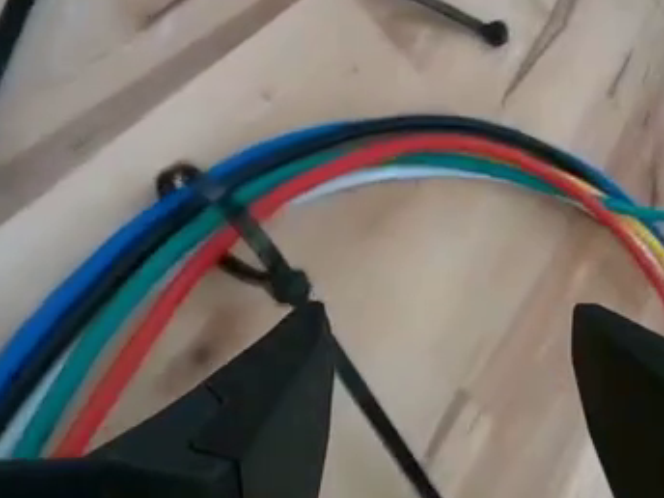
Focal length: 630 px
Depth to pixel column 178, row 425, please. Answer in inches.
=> 2.6 inches
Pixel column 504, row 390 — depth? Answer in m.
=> 0.196 meters
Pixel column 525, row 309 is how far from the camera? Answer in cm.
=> 20.7 centimeters
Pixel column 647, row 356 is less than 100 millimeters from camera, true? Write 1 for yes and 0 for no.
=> 1
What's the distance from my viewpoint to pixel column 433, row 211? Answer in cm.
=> 19.4 centimeters
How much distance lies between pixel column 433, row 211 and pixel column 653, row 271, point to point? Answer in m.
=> 0.109 meters
